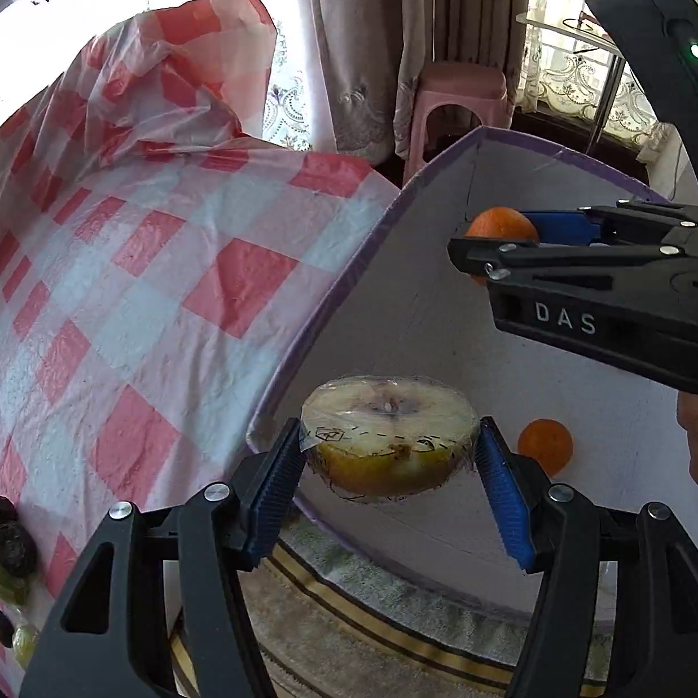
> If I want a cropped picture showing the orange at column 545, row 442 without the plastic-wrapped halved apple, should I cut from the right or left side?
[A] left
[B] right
A
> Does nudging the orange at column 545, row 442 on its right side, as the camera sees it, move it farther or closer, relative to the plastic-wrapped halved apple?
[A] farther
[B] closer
B
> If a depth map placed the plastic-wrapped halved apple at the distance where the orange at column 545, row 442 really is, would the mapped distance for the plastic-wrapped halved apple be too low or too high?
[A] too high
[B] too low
A
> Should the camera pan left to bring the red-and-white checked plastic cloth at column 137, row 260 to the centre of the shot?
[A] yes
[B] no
A
